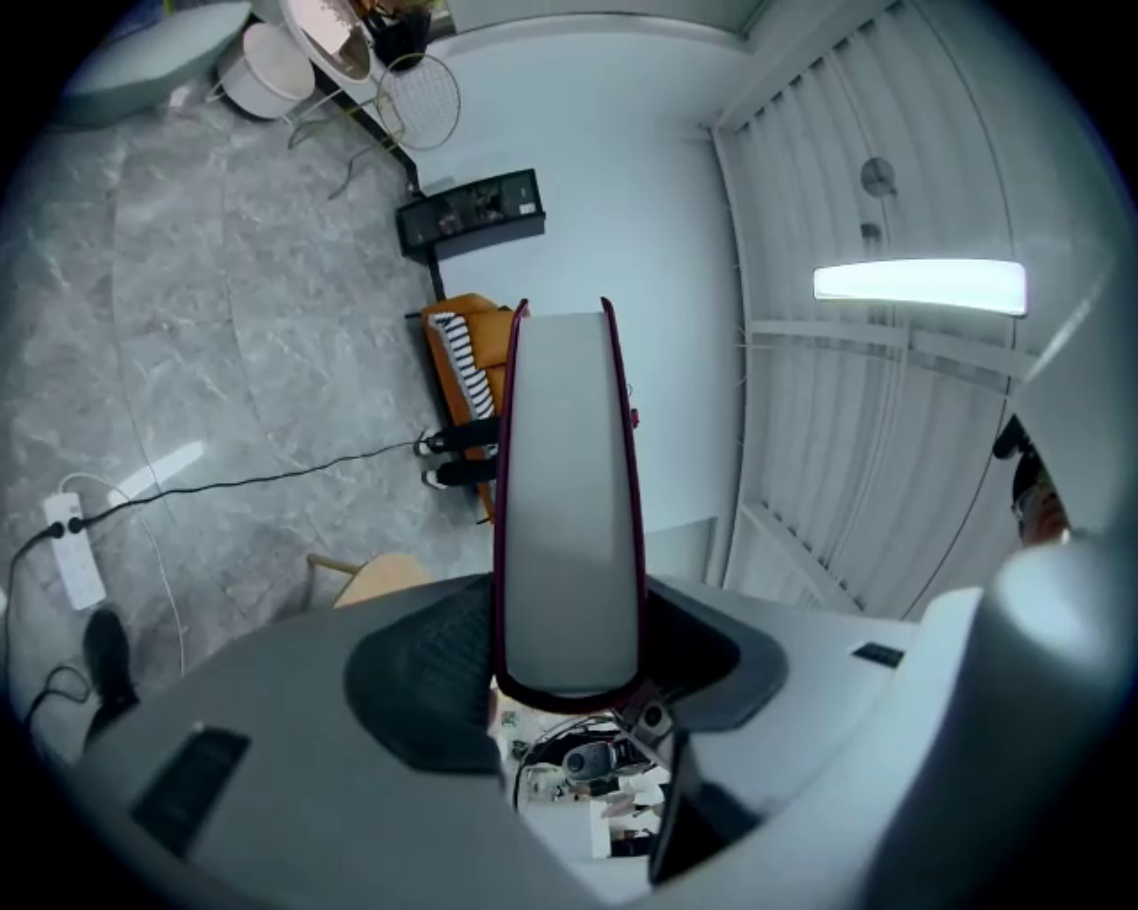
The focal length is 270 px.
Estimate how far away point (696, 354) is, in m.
2.213
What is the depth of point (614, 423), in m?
0.097
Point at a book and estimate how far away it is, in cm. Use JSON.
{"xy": [569, 516], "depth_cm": 8.7}
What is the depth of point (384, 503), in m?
1.143
